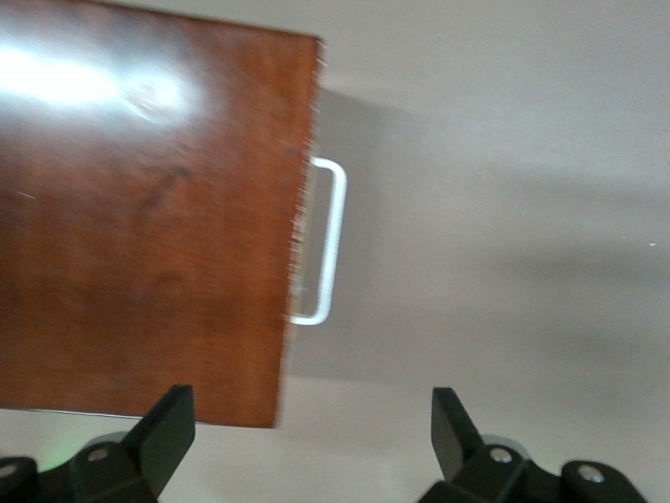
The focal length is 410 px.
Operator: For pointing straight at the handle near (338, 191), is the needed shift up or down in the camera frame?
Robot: up
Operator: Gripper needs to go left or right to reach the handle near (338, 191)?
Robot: right
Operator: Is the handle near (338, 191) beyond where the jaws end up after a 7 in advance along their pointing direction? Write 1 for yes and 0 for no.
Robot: 1
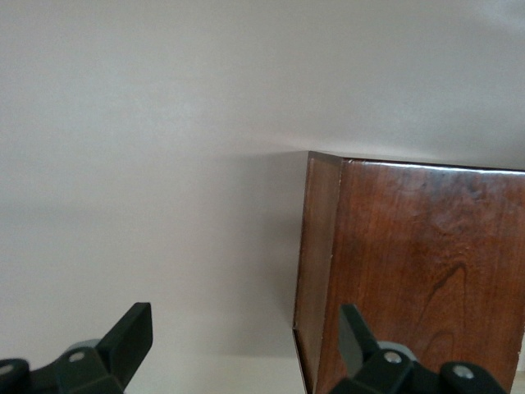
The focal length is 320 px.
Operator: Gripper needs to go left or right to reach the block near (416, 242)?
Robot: right
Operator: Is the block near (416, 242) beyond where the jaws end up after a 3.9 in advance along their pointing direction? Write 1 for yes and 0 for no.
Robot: 1
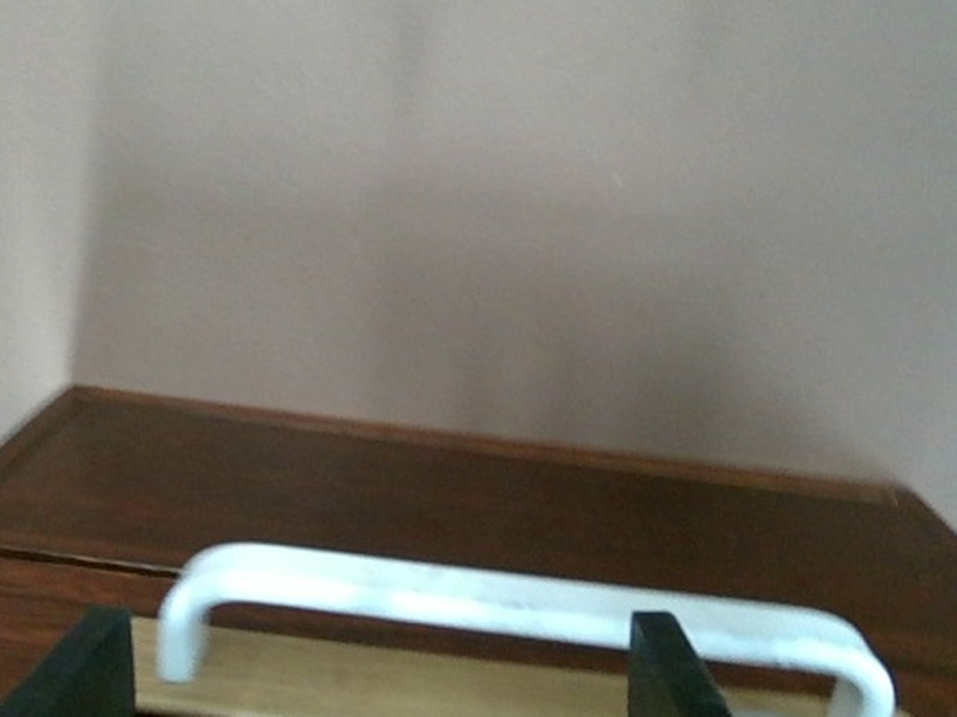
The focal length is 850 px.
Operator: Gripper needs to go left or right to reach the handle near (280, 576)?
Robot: left
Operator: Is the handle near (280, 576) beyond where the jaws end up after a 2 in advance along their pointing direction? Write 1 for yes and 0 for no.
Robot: 0
